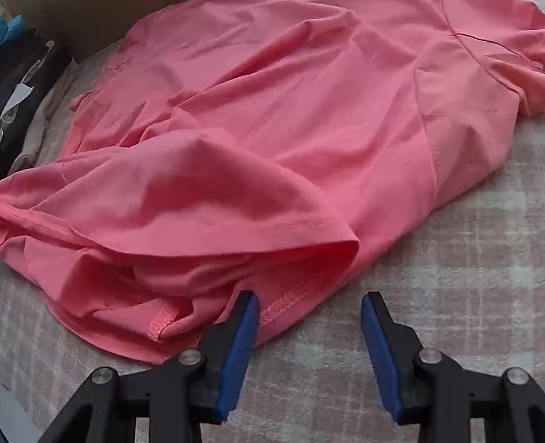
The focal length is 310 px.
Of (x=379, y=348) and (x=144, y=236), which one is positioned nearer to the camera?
(x=379, y=348)

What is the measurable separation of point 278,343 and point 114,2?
56.4cm

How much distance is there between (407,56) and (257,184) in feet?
0.424

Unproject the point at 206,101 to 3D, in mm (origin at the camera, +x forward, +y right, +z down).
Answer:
(207, -50, -87)

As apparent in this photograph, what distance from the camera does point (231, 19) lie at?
266 mm

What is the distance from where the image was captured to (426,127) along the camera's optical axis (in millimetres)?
129

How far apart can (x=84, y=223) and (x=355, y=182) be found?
0.163m

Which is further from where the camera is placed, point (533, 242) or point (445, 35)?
point (445, 35)

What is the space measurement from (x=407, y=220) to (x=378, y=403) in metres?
0.078

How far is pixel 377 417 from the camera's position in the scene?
10.1 centimetres

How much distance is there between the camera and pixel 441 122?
127 millimetres

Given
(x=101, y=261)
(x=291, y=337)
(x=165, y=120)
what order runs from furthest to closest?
(x=165, y=120) > (x=101, y=261) > (x=291, y=337)

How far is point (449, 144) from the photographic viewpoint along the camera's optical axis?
0.396ft

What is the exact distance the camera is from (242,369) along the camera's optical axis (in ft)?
0.296

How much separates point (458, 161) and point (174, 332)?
155 millimetres

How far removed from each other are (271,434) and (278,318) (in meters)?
0.056

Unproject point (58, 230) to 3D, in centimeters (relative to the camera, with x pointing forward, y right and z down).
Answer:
(17.7, -15.3, 0.6)

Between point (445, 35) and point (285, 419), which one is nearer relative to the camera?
point (285, 419)

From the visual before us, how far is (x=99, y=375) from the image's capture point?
69 mm

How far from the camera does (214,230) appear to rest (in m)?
0.131

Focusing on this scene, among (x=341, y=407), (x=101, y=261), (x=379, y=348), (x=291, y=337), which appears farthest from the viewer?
(x=101, y=261)

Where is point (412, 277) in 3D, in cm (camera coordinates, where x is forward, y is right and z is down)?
(12.1, 6.0, 2.5)

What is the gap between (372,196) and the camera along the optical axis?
0.123 metres
